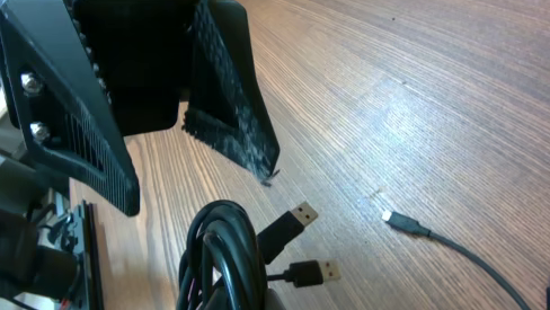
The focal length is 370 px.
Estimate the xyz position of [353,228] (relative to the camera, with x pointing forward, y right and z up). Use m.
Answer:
(0.333, 0.070, -0.066)

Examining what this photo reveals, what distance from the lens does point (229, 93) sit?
143 millimetres

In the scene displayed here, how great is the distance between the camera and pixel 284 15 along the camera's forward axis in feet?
1.856

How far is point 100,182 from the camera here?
0.374ft

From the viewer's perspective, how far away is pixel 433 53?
38.4cm

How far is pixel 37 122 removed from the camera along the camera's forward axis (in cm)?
13.5

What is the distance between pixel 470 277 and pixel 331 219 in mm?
122

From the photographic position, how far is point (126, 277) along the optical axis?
0.464 m

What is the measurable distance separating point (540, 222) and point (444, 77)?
15.9 centimetres

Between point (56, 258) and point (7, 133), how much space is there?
2083 millimetres

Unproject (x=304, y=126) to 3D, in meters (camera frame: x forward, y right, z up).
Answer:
(0.429, 0.034, 0.032)

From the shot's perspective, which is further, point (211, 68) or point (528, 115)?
point (528, 115)

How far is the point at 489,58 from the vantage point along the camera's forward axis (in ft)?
1.143

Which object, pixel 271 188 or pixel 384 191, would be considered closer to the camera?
pixel 384 191

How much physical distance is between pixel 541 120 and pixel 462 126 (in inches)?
2.12

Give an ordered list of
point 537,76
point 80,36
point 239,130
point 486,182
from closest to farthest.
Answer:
1. point 80,36
2. point 239,130
3. point 486,182
4. point 537,76

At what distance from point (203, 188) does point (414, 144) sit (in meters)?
0.258

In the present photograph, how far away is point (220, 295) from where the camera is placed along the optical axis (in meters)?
0.083

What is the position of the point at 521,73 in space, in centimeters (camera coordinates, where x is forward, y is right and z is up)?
(32.6, 20.7, 6.8)

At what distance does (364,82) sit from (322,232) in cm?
17.4

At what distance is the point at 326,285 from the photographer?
1.047 feet

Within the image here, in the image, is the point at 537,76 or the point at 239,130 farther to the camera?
the point at 537,76

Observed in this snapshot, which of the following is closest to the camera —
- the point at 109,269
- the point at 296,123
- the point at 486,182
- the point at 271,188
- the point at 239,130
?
the point at 239,130
